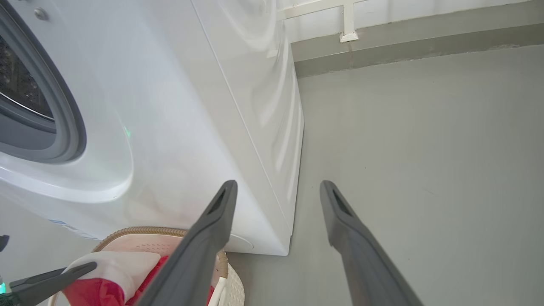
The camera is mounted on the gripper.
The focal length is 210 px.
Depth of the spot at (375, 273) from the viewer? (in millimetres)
It's about 61 millimetres away.
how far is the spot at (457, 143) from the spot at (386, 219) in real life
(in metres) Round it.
Roughly 0.30 metres in a straight line.
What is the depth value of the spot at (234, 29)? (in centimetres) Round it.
It's roughly 22 centimetres from the lens.
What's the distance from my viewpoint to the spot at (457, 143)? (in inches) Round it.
20 inches.
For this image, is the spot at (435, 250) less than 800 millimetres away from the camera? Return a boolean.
true
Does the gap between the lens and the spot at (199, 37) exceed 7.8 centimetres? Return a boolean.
true
